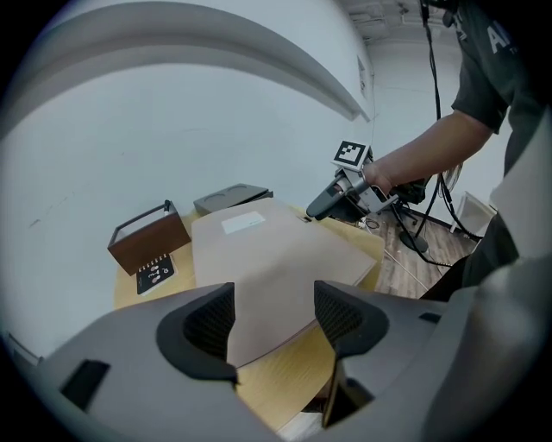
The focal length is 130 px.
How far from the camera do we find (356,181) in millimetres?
223

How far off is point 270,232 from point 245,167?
1.536 feet

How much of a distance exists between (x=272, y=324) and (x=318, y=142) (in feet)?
3.958

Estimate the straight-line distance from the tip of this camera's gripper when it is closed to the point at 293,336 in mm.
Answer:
79

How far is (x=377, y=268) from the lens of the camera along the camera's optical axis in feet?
0.758

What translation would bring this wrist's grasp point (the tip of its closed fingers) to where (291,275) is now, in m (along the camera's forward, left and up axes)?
(0.064, -0.013, -0.026)

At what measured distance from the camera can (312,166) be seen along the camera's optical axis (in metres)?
1.021

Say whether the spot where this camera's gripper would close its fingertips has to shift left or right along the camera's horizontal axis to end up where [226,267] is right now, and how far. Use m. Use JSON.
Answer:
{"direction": "left", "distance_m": 0.086}

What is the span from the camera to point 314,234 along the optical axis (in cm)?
24.7

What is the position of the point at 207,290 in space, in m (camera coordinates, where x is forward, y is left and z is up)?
(0.071, 0.044, -0.045)

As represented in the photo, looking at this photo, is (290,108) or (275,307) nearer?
(275,307)

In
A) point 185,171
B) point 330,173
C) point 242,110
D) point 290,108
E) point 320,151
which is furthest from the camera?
point 330,173

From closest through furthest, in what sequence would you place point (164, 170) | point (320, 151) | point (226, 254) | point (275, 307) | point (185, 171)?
point (275, 307) → point (226, 254) → point (164, 170) → point (185, 171) → point (320, 151)

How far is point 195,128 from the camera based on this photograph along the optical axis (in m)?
0.381

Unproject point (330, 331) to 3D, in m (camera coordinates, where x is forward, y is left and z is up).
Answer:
(0.066, -0.035, -0.073)

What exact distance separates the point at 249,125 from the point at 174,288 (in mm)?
672

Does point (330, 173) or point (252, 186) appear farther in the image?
point (330, 173)

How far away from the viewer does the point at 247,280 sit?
0.553 ft

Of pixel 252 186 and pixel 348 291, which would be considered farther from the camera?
pixel 252 186

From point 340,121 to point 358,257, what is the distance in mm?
1589

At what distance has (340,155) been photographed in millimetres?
239

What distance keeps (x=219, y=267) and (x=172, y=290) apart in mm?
136

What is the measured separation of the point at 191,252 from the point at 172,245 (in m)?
0.063

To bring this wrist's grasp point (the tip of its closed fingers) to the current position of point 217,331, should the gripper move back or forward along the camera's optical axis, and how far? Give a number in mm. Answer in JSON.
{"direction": "back", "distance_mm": 48}

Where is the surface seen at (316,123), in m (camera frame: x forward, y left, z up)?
(0.879, -0.319, 0.775)

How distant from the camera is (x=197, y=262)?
195mm

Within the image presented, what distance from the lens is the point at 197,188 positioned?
47.3 cm
